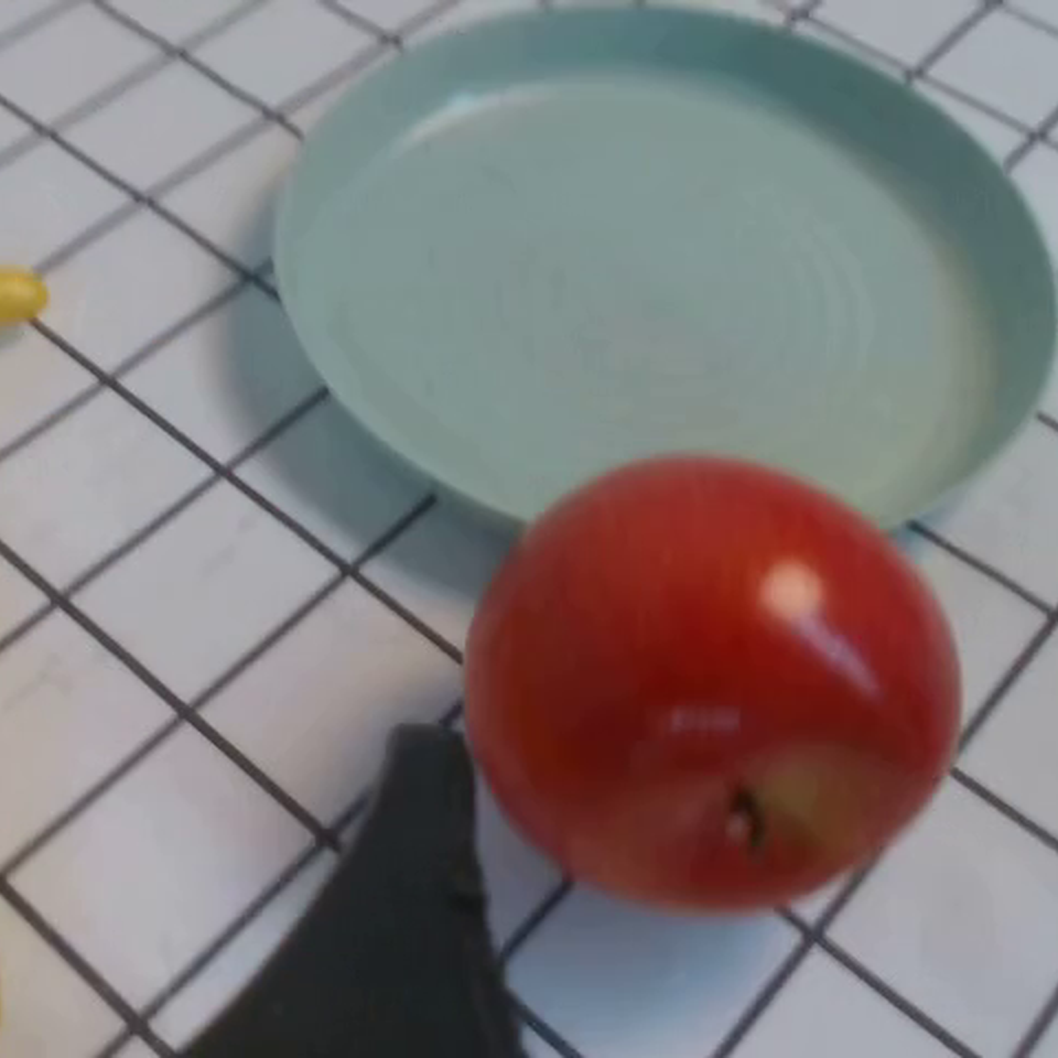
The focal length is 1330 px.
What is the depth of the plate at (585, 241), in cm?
30.5
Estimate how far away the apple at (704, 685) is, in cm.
19.4
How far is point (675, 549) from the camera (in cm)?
19.0
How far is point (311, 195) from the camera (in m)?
0.332
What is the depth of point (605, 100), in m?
0.355
